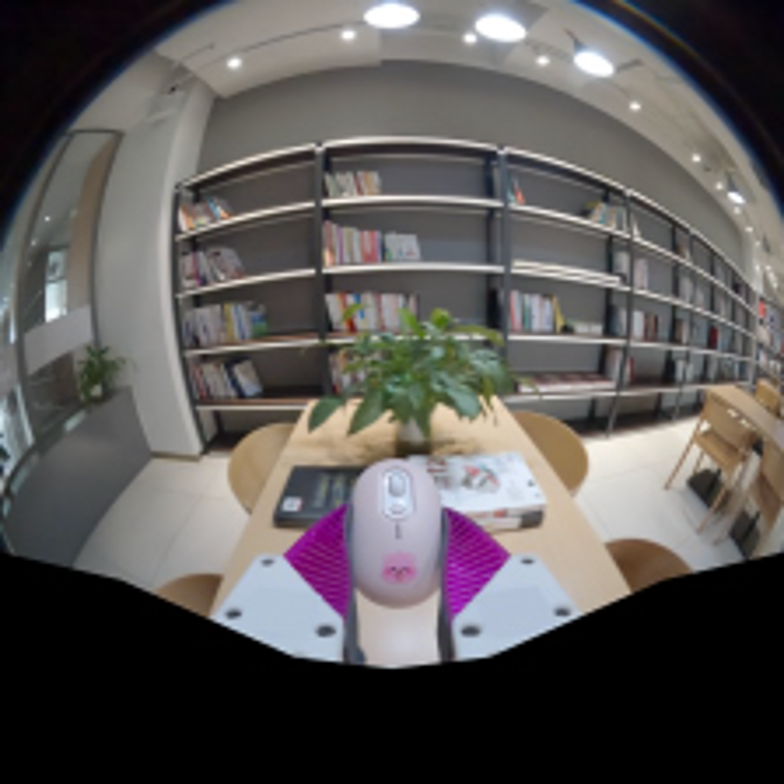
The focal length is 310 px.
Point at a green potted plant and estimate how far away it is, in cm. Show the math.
Location: (421, 358)
Endpoints: (374, 334), (430, 423)
Apparent span = sqrt((430 - 374)^2 + (423 - 334)^2) = 105 px
Physical span ≈ 22.8 cm
Distance from the camera = focal length * physical span / apparent span = 310 * 22.8 / 105 = 67.3 cm
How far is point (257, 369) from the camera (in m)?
2.22
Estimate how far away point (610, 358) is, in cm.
205.3
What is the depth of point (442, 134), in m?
1.57
